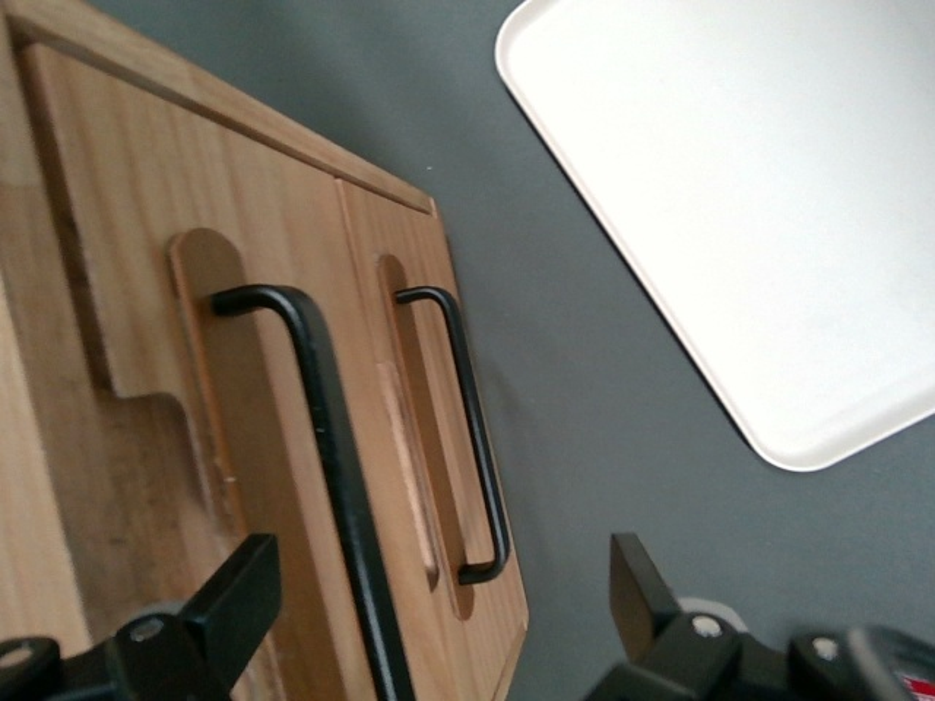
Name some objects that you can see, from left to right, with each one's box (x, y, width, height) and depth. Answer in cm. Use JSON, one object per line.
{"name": "wooden cabinet", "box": [0, 0, 527, 701], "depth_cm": 13.5}
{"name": "white tray", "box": [497, 0, 438, 470], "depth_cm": 36.9}

